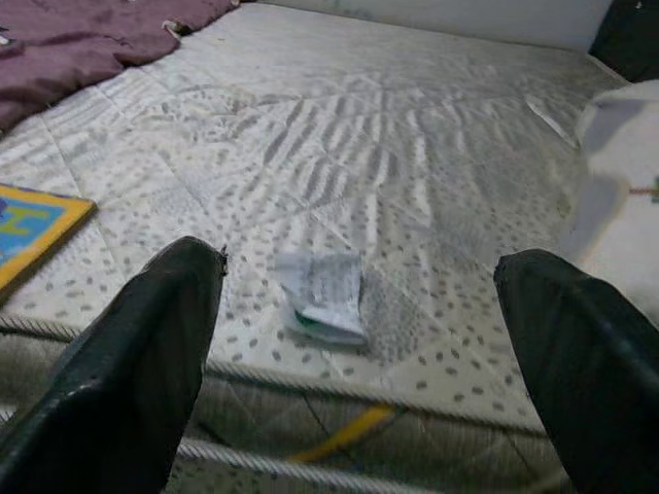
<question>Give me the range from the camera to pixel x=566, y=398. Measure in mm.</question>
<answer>75 millimetres</answer>
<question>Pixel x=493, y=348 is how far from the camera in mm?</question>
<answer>335 millimetres</answer>
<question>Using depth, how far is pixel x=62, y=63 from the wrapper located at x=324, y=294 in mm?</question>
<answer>612 millimetres</answer>
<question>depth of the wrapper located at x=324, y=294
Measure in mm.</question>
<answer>341 millimetres</answer>
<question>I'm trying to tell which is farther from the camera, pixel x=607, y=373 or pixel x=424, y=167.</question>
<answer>pixel x=424, y=167</answer>
